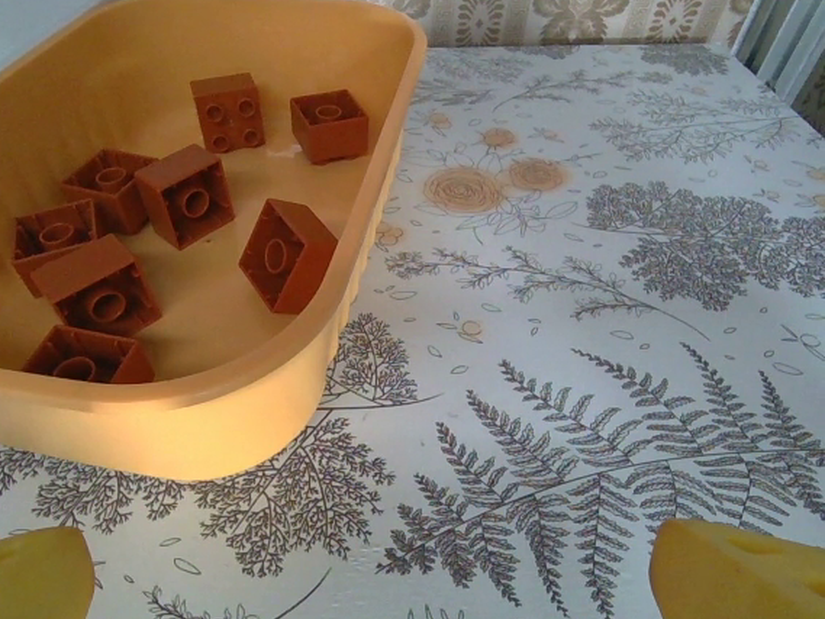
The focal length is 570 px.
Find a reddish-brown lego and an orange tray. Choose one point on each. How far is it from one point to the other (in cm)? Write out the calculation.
Reddish-brown lego: pixel (284, 258), depth ≈ 20.8 cm
Orange tray: pixel (239, 367), depth ≈ 12.8 cm
Difference in the image plane ≈ 3.6 cm
Depth difference = 20.8 − 12.8 = 8.0 cm
Total distance = √(difference in the image plane² + depth difference²) = √(3.6² + 8.0²) = 8.8 cm
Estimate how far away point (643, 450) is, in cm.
18.8
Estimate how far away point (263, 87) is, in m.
0.308
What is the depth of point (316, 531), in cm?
17.1
